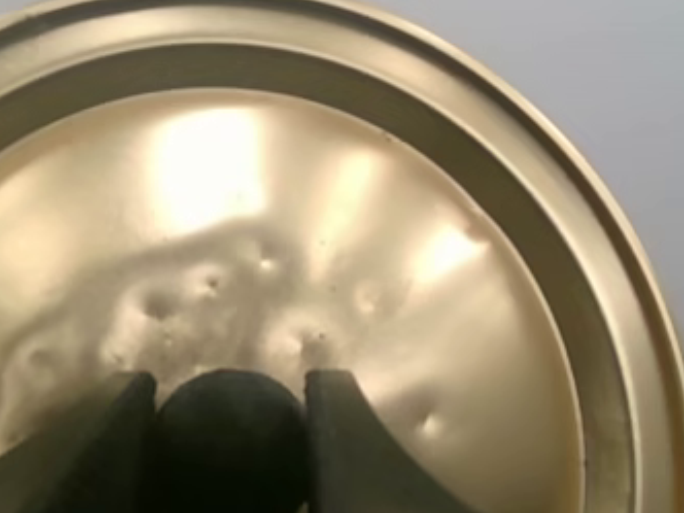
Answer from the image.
- 80 cm — is the point at (x=526, y=71) closer than that to the camera?
- yes
- Quick one: depth of the golden lid @ (x=202, y=211)? Roughly is fine. Tell me briefly.
- Roughly 16 cm from the viewpoint.
- Relative to the point at (x=359, y=124), how far back does the point at (x=682, y=54) sit? Roughly is fine. Tell me briefly.
- About 25 cm further away.
- How far from the camera would you say the point at (x=110, y=122) is? Roughly is fine. Tell me briefly.
- Roughly 16 cm.
